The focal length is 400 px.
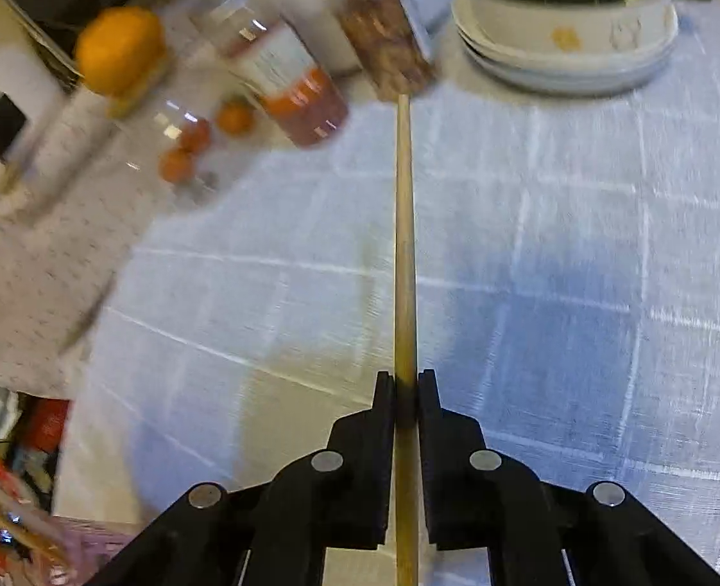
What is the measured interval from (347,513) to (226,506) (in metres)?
0.024

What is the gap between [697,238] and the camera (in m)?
0.149

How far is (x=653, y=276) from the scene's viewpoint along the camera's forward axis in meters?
0.156

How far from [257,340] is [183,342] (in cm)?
7.9

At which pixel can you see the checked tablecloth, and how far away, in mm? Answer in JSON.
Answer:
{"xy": [605, 280], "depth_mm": 168}

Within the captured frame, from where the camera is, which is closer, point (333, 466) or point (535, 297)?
point (333, 466)

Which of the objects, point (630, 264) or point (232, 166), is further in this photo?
point (232, 166)

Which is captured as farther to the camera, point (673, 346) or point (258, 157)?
point (258, 157)

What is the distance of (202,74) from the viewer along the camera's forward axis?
0.287 metres

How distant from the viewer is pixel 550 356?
0.551 ft

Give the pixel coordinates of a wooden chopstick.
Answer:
[405,248]

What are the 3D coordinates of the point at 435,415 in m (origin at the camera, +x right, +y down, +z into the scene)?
(0.018, 0.030, 0.092)

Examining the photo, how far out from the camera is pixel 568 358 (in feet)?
0.536

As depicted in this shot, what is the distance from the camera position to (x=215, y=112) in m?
0.325

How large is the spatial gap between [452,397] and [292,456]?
96 millimetres

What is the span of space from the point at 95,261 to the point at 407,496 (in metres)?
0.630

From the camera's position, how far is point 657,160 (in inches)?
6.82

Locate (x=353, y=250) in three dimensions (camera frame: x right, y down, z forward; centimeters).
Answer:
(-0.4, -2.6, 24.3)

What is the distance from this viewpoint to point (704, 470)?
0.112m
